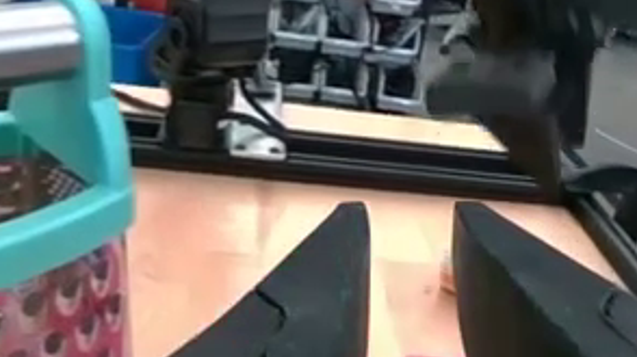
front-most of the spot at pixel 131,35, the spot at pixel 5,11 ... the spot at pixel 5,11
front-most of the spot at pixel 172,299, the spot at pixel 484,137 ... the spot at pixel 172,299
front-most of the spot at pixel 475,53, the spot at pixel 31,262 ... the spot at pixel 31,262
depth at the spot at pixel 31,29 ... 208 millimeters
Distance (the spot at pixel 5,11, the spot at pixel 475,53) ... 231 millimeters
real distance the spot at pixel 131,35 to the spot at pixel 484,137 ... 1875 millimeters
